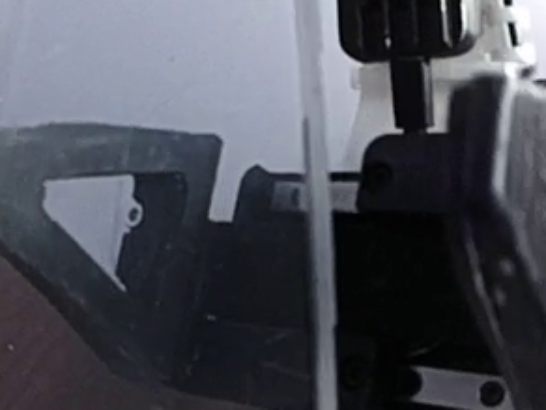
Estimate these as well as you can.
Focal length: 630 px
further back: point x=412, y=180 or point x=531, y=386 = point x=412, y=180
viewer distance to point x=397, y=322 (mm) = 145
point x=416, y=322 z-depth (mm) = 144
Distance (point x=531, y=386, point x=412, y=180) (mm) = 70
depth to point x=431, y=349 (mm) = 142
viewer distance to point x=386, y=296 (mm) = 148
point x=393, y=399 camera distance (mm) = 142
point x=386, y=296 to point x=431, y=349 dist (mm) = 17
